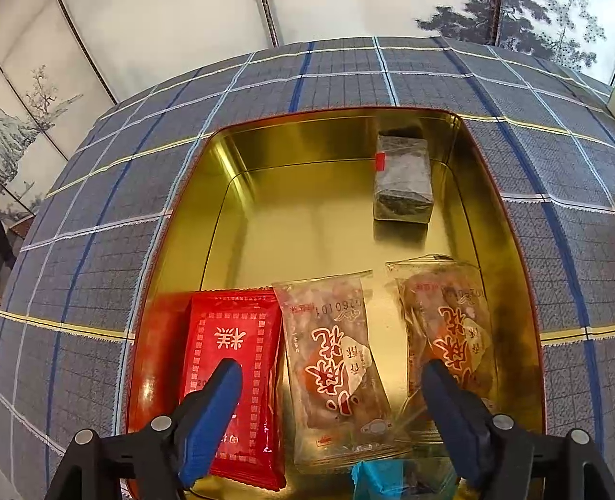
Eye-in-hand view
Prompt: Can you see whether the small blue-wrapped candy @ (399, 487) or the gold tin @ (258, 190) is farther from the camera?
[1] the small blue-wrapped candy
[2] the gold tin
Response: 2

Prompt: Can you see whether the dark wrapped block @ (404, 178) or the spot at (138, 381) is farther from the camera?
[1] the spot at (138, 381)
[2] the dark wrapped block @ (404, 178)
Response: 2

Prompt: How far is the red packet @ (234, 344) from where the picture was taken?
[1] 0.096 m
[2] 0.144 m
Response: 2

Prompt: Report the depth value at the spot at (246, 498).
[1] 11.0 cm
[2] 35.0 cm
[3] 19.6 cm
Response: 1

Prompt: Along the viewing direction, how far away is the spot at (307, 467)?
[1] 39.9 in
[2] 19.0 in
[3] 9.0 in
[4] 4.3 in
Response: 4

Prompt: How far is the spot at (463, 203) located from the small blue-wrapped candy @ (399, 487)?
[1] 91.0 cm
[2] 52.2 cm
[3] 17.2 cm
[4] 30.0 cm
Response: 3

